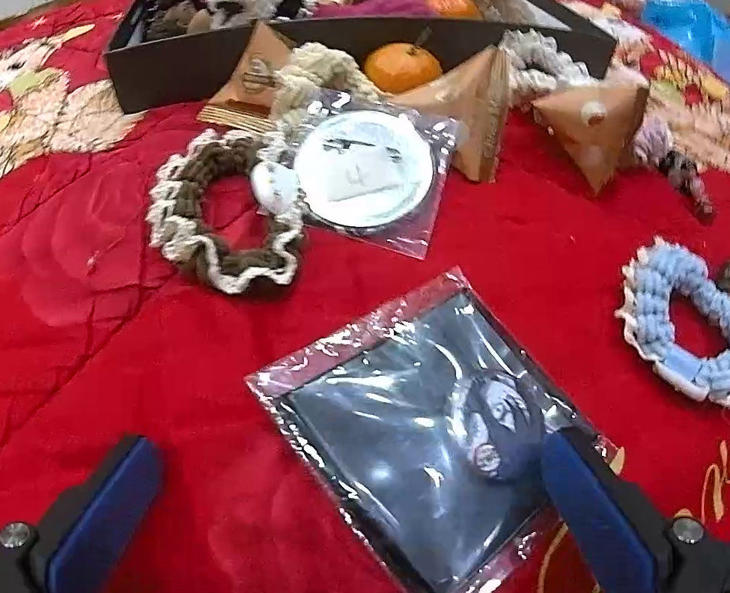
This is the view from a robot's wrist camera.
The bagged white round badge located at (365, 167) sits 16.5 cm from the camera.
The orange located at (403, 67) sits 20.0 cm from the camera.
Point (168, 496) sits 9.9 cm from the camera.
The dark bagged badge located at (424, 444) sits 11.1 cm from the camera.
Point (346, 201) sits 16.2 cm from the camera.
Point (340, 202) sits 16.2 cm from the camera.
